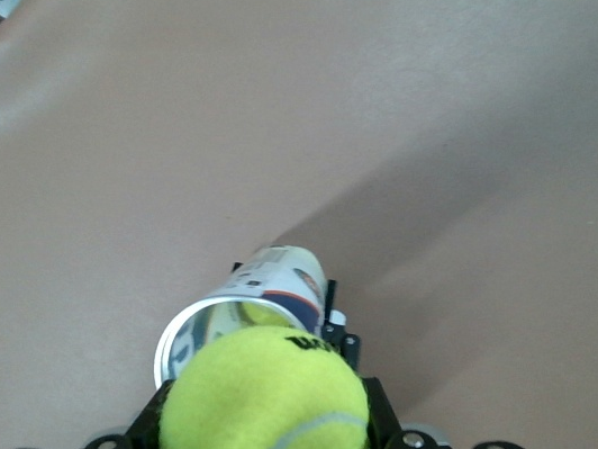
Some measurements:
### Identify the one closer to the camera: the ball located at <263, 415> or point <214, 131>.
The ball located at <263, 415> is nearer.

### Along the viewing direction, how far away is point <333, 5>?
37.5 centimetres or so.

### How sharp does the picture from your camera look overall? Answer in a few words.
Somewhat soft and grainy

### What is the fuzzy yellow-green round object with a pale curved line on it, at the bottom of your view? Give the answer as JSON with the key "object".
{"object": "tennis ball"}

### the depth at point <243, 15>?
Point <243, 15> sits about 38.1 centimetres away.

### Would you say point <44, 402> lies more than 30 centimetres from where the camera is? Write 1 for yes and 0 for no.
1

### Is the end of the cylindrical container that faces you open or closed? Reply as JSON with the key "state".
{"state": "open"}

